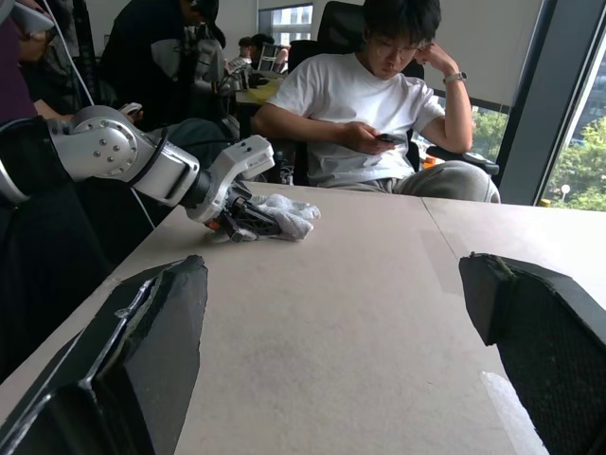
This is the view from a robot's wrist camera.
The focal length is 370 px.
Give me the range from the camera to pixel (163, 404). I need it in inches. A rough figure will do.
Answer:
Close to 3 inches.
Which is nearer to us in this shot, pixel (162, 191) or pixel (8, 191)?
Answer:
The closer one is pixel (8, 191).
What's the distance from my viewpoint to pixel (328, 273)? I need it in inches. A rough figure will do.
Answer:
It's 16 inches away.
